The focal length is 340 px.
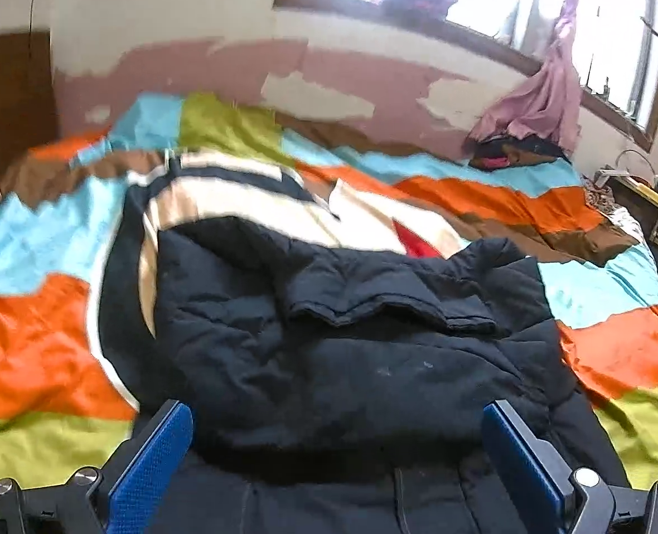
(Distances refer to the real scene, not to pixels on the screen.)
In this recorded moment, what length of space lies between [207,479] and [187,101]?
0.960m

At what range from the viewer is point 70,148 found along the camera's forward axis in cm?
56.7

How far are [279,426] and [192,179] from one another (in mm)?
409

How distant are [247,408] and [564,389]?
0.362 m

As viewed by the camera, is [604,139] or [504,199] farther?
[604,139]

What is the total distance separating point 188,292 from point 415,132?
1.050 metres

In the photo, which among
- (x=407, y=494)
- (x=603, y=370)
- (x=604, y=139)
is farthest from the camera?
(x=604, y=139)

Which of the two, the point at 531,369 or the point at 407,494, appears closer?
the point at 407,494

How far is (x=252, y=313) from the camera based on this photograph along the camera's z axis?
0.331 metres

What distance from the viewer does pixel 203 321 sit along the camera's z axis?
305 millimetres

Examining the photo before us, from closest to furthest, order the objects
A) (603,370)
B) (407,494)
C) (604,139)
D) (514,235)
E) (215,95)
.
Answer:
(407,494) → (603,370) → (514,235) → (215,95) → (604,139)

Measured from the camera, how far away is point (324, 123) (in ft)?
3.259

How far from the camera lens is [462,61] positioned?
0.982 m

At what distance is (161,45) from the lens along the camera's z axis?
0.907 m

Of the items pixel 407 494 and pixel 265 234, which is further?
pixel 265 234

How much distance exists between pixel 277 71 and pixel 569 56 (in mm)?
1118

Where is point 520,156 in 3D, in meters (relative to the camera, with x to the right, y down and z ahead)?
(0.632, -0.385, 0.972)

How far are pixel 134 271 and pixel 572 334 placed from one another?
68.3cm

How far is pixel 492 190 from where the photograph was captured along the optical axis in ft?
2.740

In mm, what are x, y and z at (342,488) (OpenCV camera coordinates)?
(11, 175, 232)

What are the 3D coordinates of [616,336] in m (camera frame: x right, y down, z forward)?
(0.538, 0.111, 0.461)

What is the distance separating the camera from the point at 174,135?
0.761 m

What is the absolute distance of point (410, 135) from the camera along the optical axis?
113.4 centimetres
